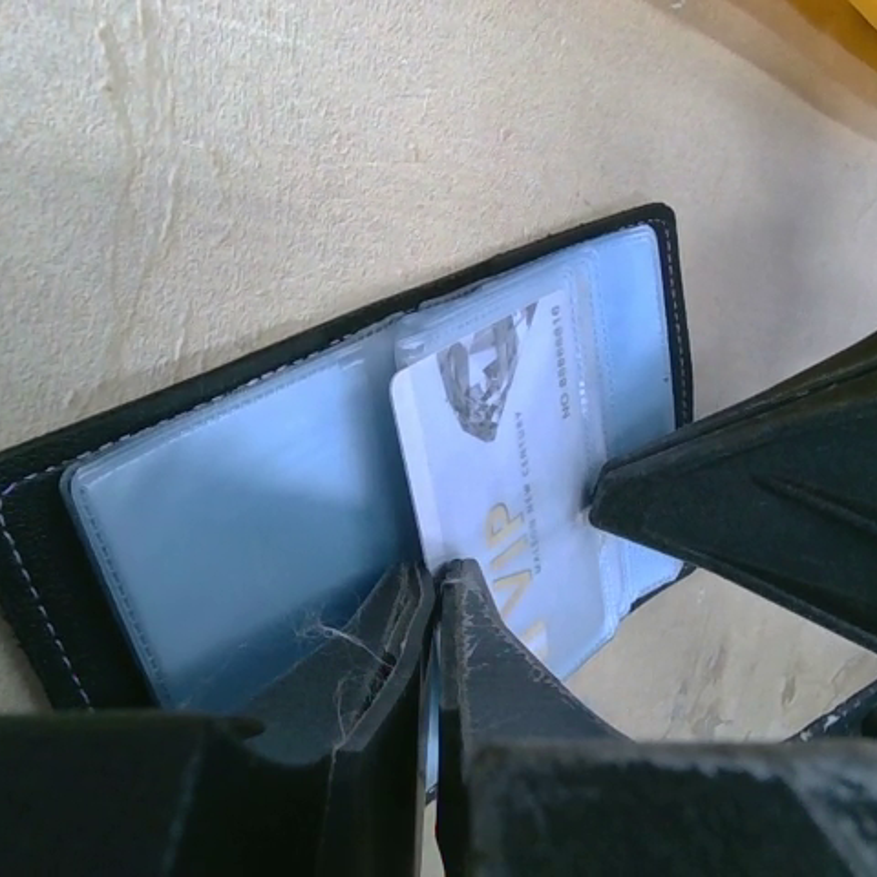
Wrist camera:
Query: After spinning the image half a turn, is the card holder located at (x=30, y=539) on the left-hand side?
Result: no
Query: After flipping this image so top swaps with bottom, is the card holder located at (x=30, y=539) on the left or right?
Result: left
